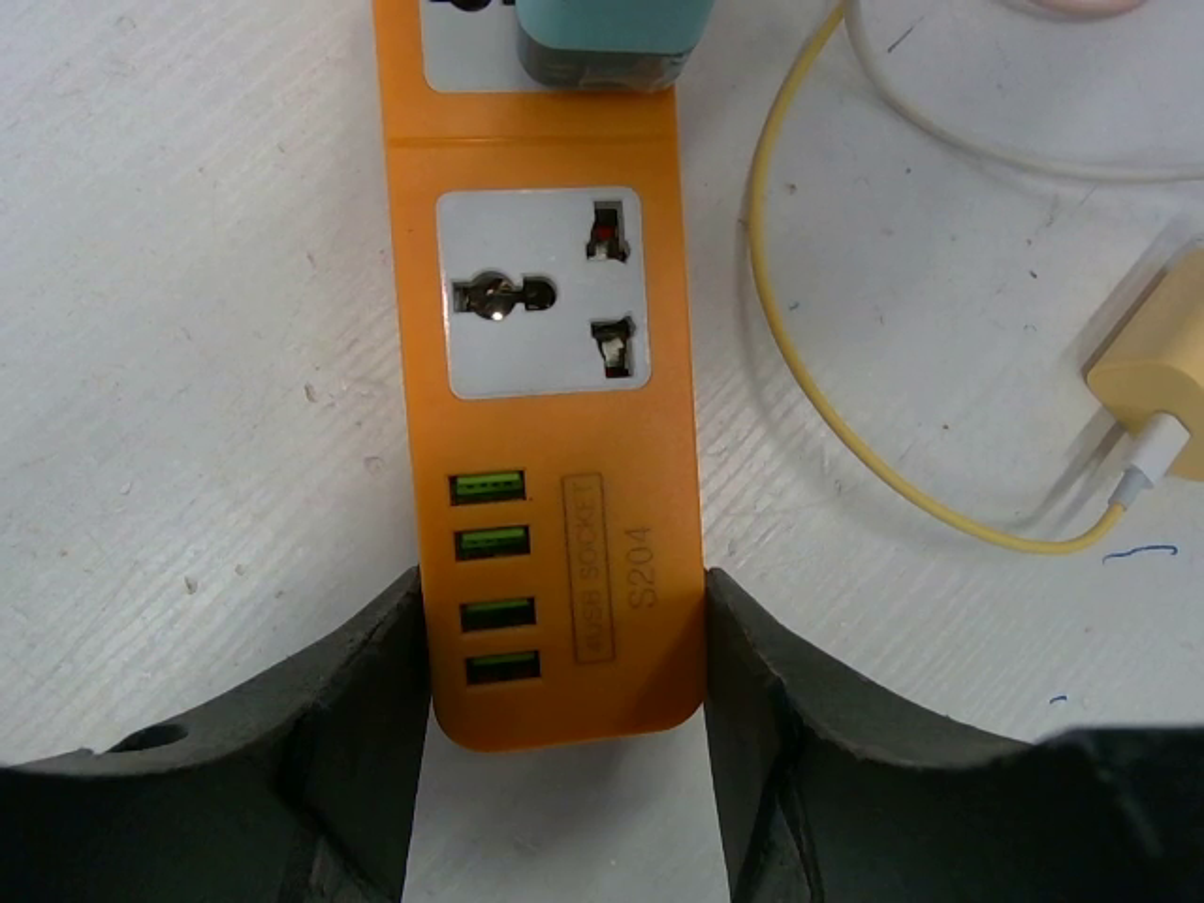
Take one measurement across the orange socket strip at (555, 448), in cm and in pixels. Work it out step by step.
True span ≈ 11.0 cm
Edge pixels: (527, 93), (578, 740)
Apparent span = √((578 − 527)² + (740 − 93)²) = 649 px
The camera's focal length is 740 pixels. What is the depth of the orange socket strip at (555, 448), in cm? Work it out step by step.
Depth = focal length × true span / apparent span = 740 × 11.0 / 649 = 12.5 cm
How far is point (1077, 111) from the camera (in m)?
0.186
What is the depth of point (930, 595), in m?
0.178
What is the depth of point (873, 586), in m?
0.175
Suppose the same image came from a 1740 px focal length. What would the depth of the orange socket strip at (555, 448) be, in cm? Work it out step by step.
Depth = focal length × true span / apparent span = 1740 × 11.0 / 649 = 29.5 cm
